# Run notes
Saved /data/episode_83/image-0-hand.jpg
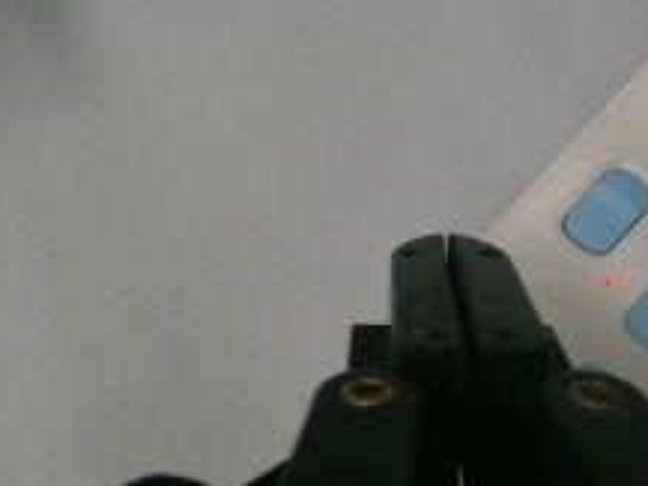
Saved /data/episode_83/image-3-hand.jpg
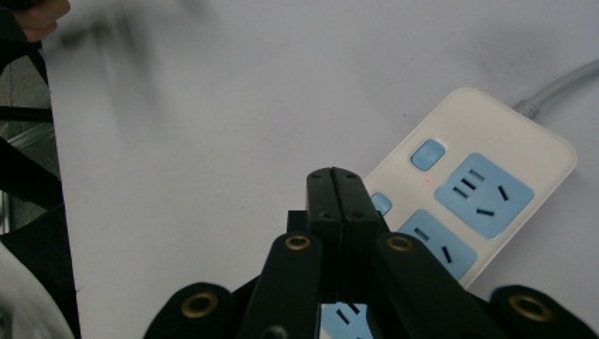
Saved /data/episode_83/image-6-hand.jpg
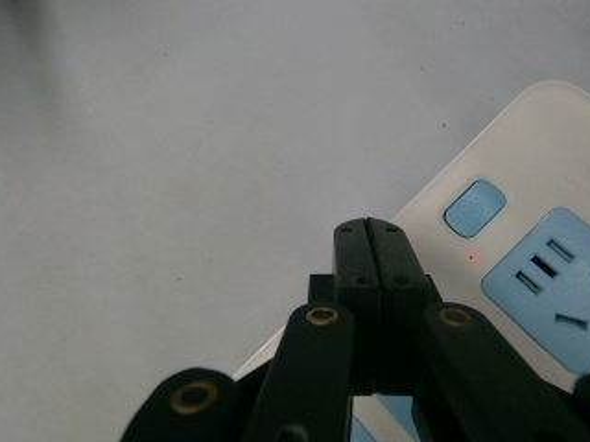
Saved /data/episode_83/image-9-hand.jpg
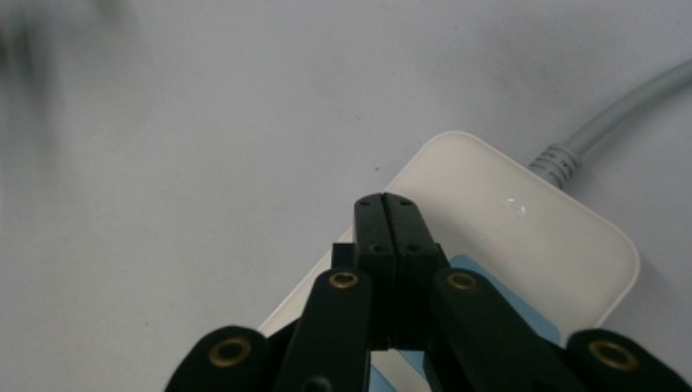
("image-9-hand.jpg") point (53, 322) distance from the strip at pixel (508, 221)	0.215 m
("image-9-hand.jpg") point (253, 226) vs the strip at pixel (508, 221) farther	point (253, 226)
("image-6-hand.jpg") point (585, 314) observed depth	0.100 m
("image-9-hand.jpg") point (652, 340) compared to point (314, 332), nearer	point (314, 332)
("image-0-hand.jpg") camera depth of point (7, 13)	0.260 m
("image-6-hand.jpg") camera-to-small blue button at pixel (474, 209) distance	0.116 m
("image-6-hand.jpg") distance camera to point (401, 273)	0.076 m
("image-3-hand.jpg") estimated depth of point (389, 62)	0.226 m
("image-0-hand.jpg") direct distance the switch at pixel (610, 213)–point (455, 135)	0.059 m
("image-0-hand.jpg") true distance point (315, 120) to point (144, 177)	0.057 m
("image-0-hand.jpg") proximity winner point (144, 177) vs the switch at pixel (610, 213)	the switch at pixel (610, 213)
